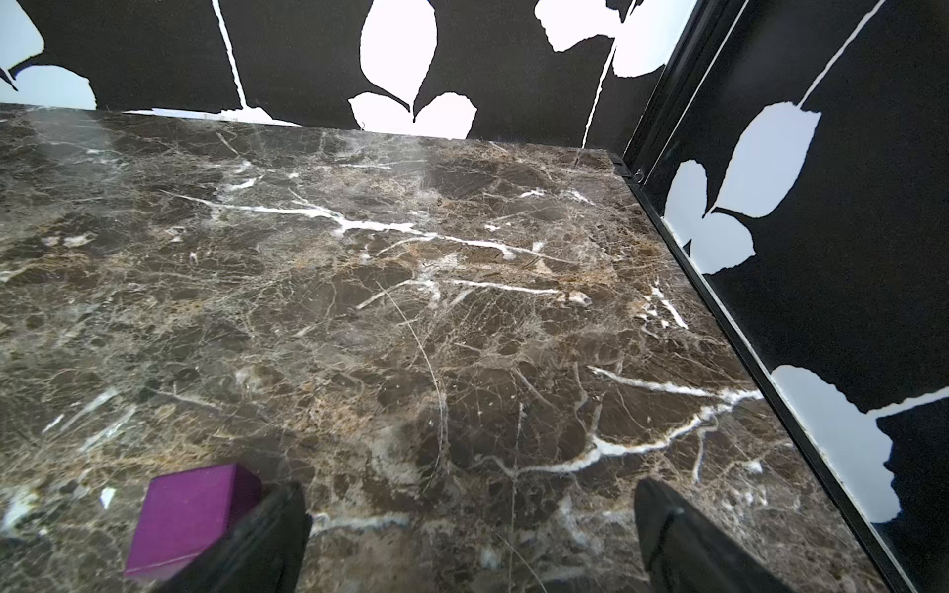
Find the left/right offset of the dark purple cube relative to the tips of the gripper.
A: left by 4.0 inches
B: right by 4.0 inches
A
Given the gripper's current pointing direction, how far ahead of the fingertips is the dark purple cube?
0.6 inches
Say whether I should move up or down, in my camera's view, to point at the dark purple cube.
A: down
B: up
A
